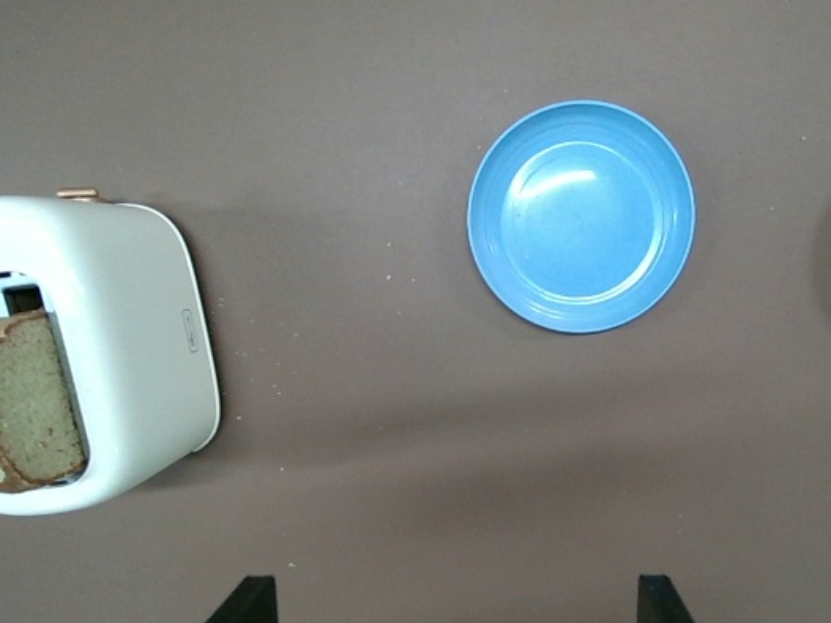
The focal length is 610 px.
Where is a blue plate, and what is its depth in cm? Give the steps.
Pixel: (582, 193)
Endpoints: (500, 298), (663, 135)
Size in the image = sqrt((663 - 500)^2 + (298 - 135)^2) = 231 px
Actual size: about 19.9 cm
Distance from the camera = focal length * actual size / size in the image = 610 * 19.9 / 231 = 52.5 cm
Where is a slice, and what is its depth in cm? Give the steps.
Pixel: (37, 445)
Endpoints: (37, 311), (37, 486)
Size in the image = 486 - 311 = 175 px
Actual size: about 11.4 cm
Distance from the camera = focal length * actual size / size in the image = 610 * 11.4 / 175 = 39.7 cm
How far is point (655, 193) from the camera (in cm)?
54.2
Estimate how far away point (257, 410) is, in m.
0.583
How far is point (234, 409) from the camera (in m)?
0.583
